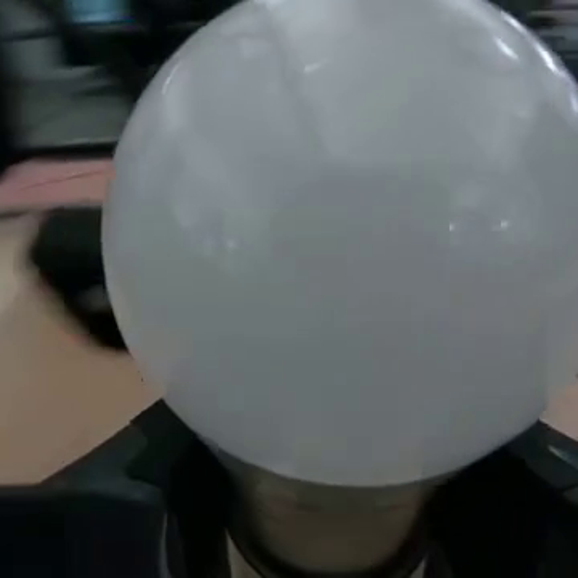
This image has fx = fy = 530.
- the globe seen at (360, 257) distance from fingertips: 0.06 metres.
